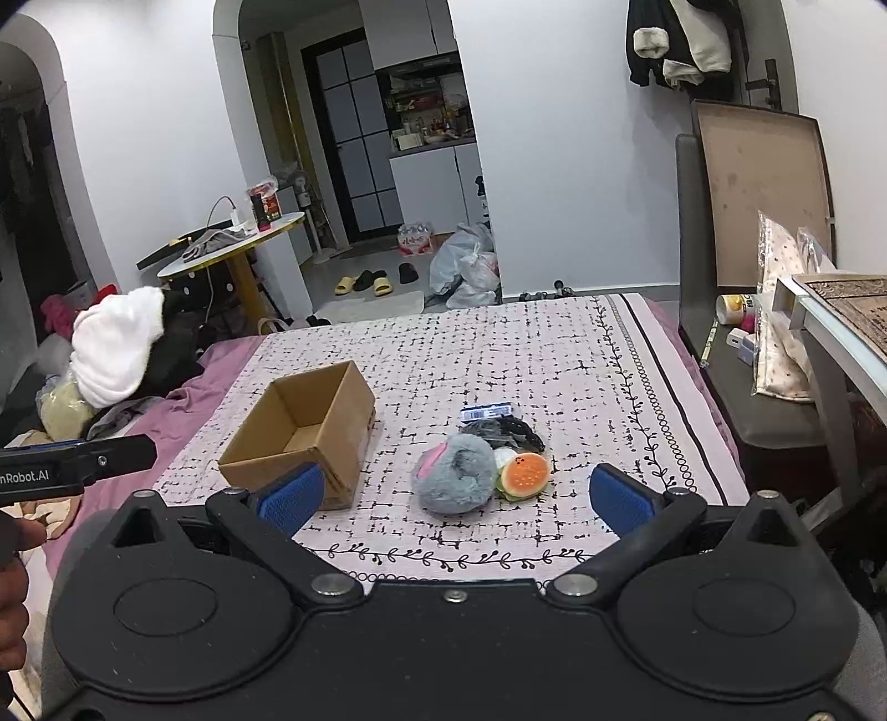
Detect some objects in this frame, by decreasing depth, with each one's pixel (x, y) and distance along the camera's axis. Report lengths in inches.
yellow slipper: [345, 285]; 98.9 in
yellow slipper: [382, 287]; 92.8 in
white plastic bag: [444, 272]; 79.5 in
white plastic bag: [465, 296]; 75.7 in
white plastic bag: [478, 269]; 72.9 in
cardboard box: [324, 416]; 24.8 in
framed brown board: [771, 162]; 24.6 in
orange round plush toy: [527, 475]; 17.4 in
grey chair: [781, 447]; 17.2 in
grey plush toy: [458, 475]; 16.9 in

